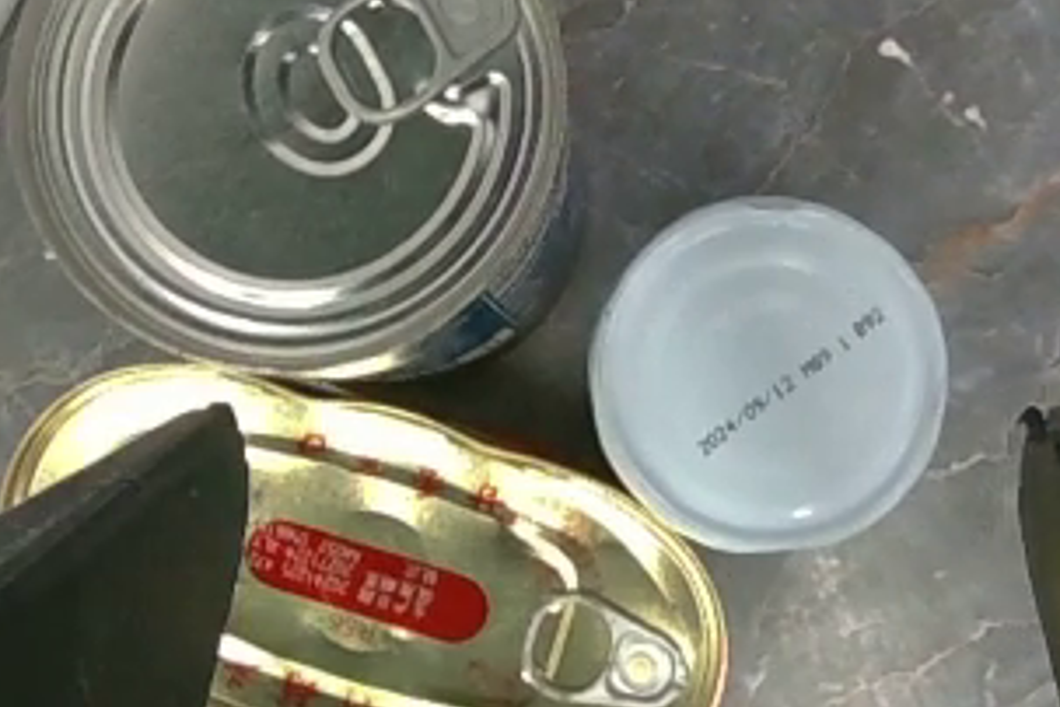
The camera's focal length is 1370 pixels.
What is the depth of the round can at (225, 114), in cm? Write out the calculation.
Real span ≈ 8.5 cm
Endpoints: (12, 137), (562, 78)
Apparent span = √((562 - 12)² + (137 - 78)²) = 553 px
Depth = focal length · real span / apparent span = 1370 · 8.5 / 553 = 21.1 cm
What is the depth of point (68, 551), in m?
0.106
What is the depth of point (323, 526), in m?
0.273
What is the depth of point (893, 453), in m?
0.245
